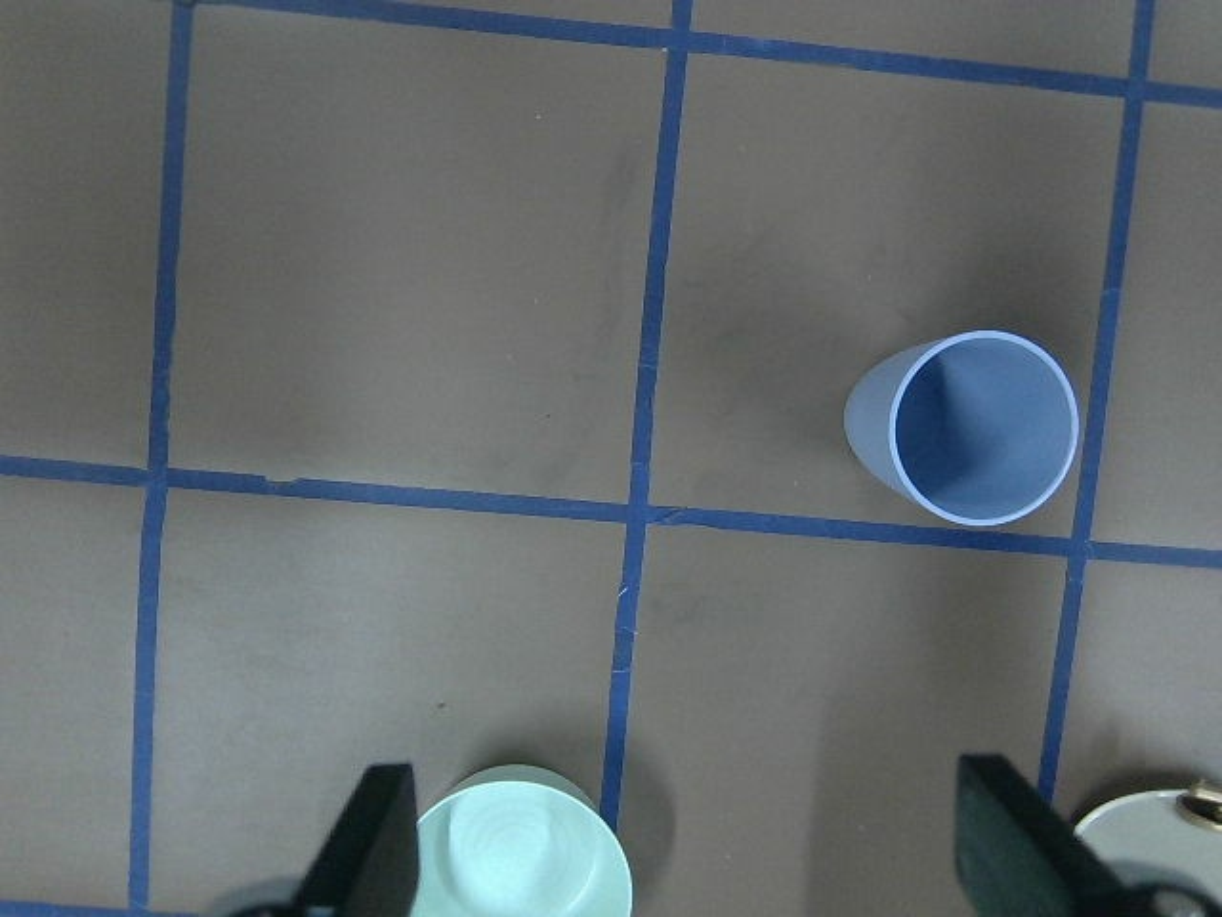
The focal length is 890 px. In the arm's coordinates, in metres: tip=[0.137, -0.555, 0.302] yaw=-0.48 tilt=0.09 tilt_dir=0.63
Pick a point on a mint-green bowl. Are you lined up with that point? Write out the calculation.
Mint-green bowl: at (524, 851)
Where the gripper would land: (616, 556)
Offset right in the image ≈ -0.052 m
Offset up in the image ≈ -0.156 m
Image right, in the arm's axes = (cos(yaw), sin(yaw)) = (cos(-0.48), sin(-0.48)) = (0.887, -0.462)
Image up, in the arm's axes = (-sin(yaw), cos(yaw)) = (0.462, 0.887)
Move = offset right × image right + offset up × image up = -0.052 × (0.887, -0.462) + (-0.156) × (0.462, 0.887) = (-0.118, -0.114) m
Goal = tip + move = (0.137, -0.555) + (-0.118, -0.114) = (0.019, -0.669) m
Distance to move = √((-0.118)² + (-0.114)²) = 0.164 m
Lined up (within 0.02 m)? 0.164 ≥ 0.02, so no
